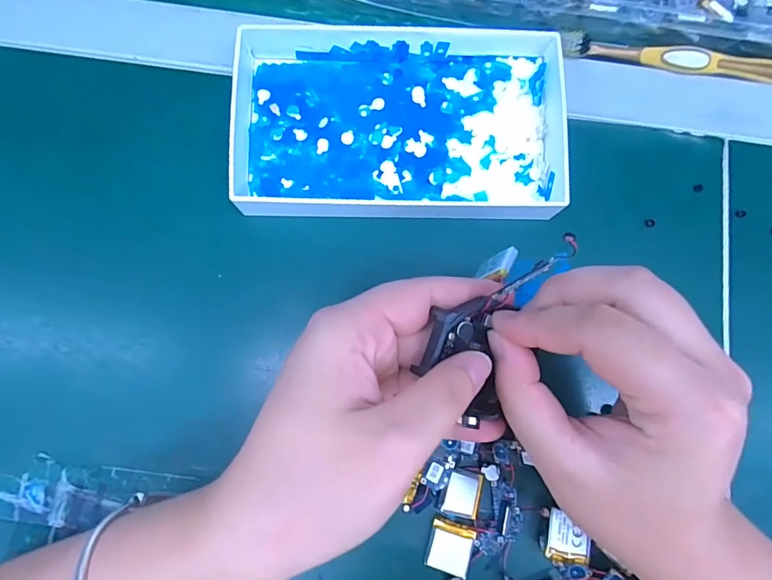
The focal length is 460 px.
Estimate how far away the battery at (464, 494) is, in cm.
23.2
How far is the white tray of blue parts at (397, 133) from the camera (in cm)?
25.9
